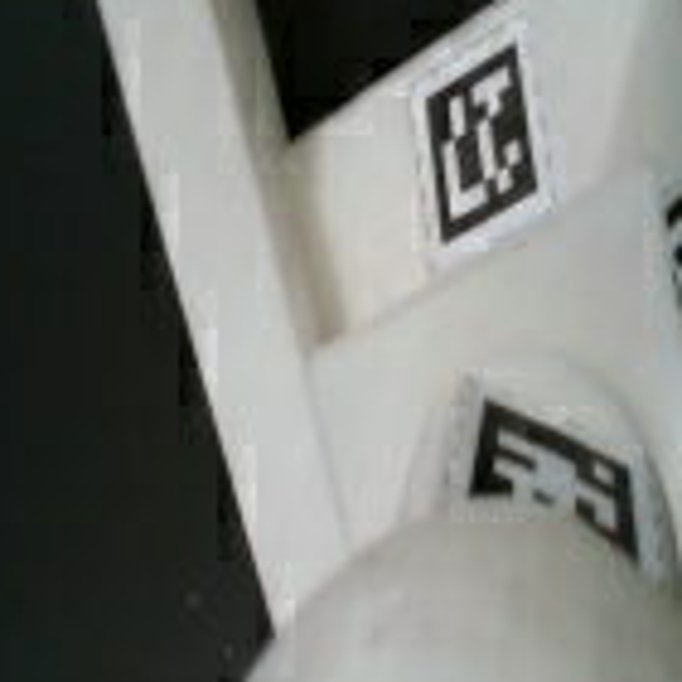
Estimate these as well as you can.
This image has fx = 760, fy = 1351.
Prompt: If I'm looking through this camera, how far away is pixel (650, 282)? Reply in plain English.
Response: 0.111 m, roughly.

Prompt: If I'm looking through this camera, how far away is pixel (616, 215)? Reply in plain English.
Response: 0.111 m, roughly.

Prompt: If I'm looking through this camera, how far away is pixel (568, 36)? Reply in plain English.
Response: 0.155 m, roughly.

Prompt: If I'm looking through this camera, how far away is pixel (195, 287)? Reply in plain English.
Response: 0.158 m, roughly.

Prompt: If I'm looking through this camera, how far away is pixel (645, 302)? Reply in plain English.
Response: 0.112 m, roughly.

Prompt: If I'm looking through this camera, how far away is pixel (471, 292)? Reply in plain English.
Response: 0.117 m, roughly.

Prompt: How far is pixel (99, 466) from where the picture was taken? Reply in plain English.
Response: 0.203 m, roughly.

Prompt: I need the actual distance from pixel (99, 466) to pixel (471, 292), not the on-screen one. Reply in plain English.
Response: That's roughly 0.121 m.

